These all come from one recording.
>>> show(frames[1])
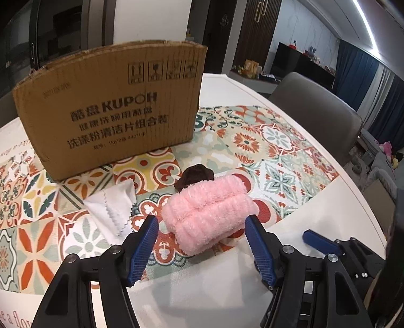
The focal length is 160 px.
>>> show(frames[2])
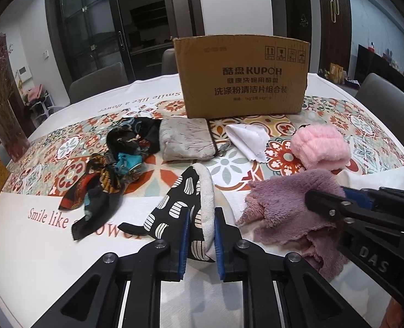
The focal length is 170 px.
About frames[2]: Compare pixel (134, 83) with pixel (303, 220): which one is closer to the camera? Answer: pixel (303, 220)
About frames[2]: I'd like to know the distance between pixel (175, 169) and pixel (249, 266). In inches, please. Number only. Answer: 6.8
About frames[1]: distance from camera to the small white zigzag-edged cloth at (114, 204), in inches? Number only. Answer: 5.9
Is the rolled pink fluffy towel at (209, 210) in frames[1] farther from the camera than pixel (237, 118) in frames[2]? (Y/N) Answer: N
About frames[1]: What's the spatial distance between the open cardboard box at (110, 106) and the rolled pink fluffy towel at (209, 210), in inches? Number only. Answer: 5.9
